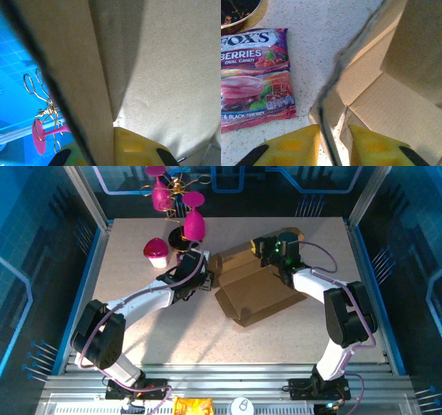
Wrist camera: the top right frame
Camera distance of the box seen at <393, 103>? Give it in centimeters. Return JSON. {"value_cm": 23.1}
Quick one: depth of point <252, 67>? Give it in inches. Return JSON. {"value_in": 7.1}
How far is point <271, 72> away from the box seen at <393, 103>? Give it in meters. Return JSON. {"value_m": 0.202}
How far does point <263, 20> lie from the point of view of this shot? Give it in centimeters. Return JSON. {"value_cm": 24.5}
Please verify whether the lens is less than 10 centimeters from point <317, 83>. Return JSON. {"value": false}
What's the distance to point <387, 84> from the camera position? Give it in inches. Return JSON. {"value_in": 9.4}
